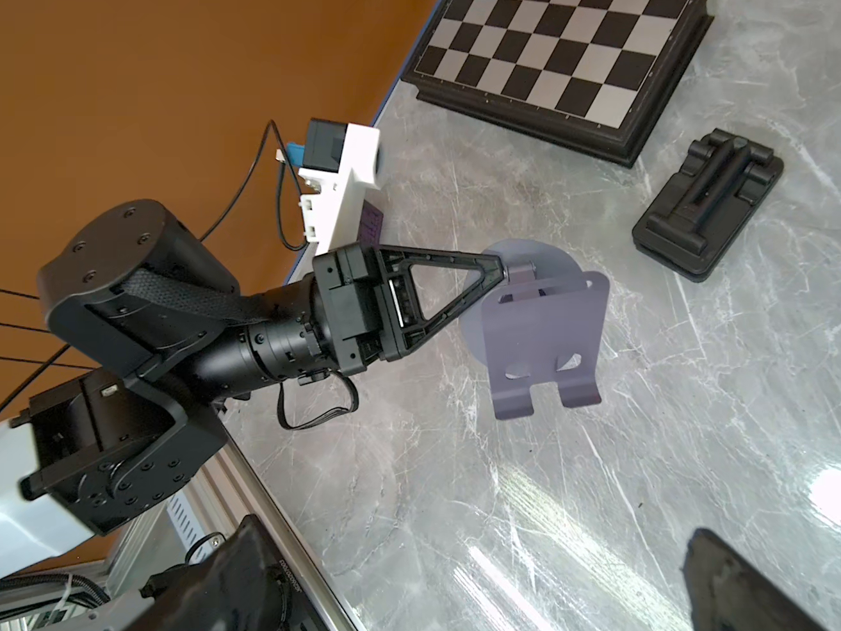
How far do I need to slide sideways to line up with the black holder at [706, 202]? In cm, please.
right 18.6
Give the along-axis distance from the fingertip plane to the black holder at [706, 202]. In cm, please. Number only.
28.7
